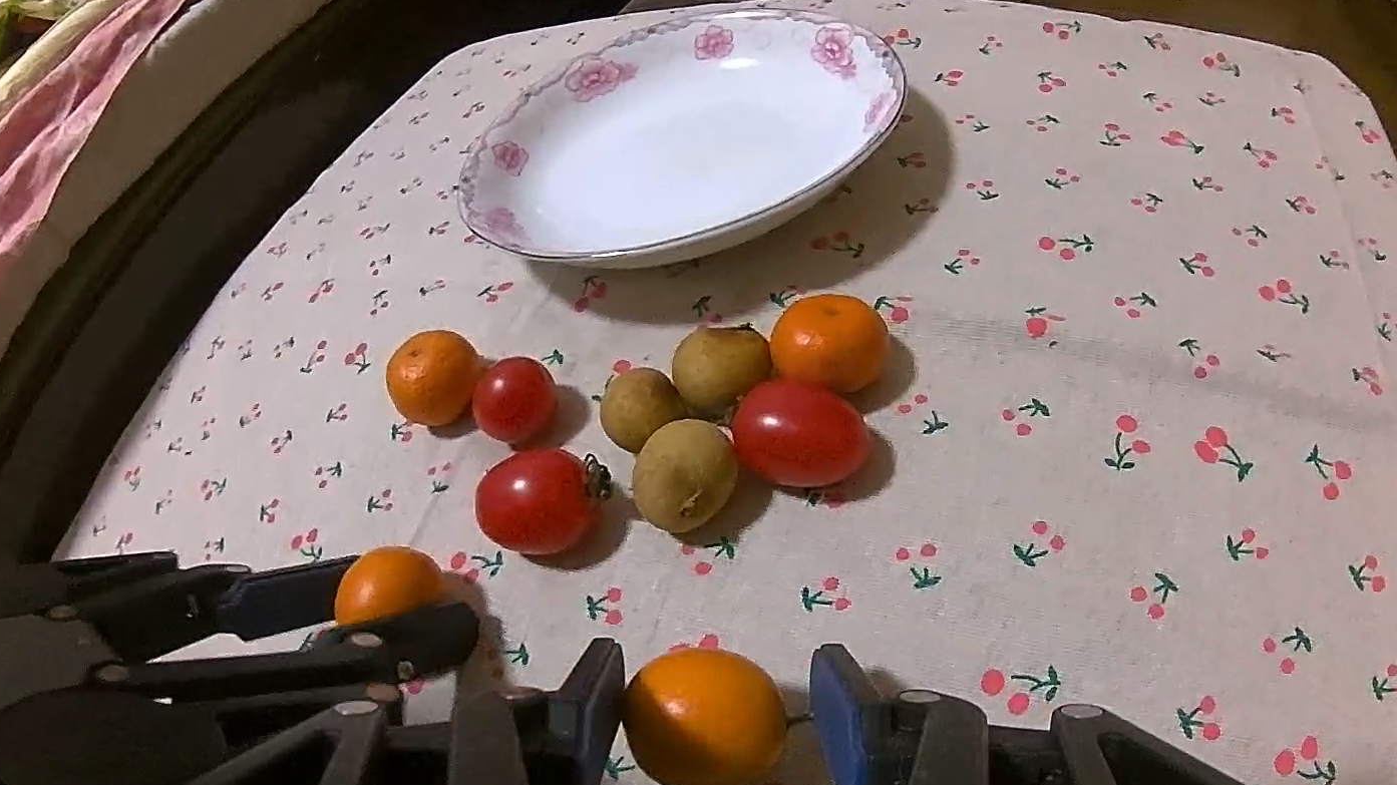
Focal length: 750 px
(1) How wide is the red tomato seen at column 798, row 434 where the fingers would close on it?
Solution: roughly 1.5 inches
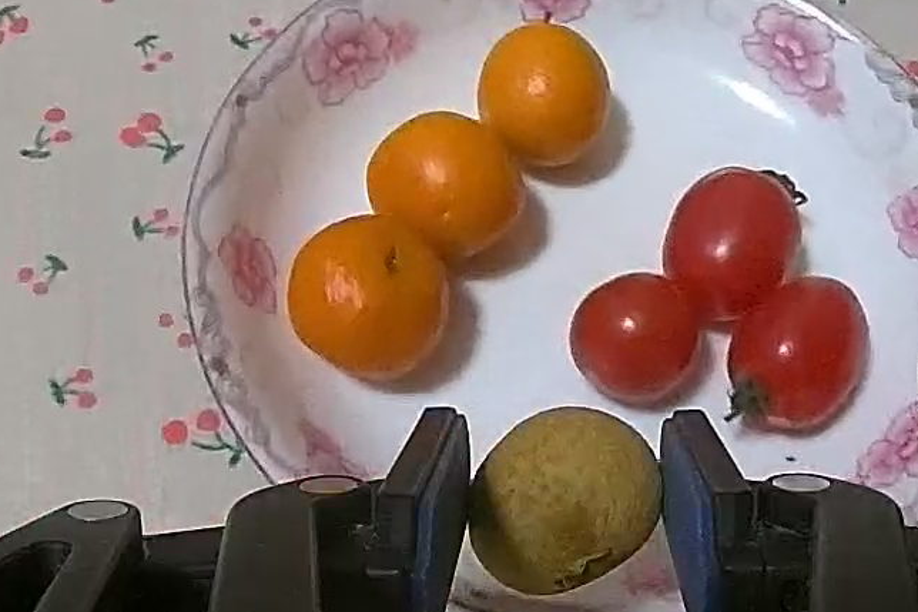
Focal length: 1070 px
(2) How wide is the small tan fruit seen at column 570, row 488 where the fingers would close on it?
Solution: roughly 1.2 inches
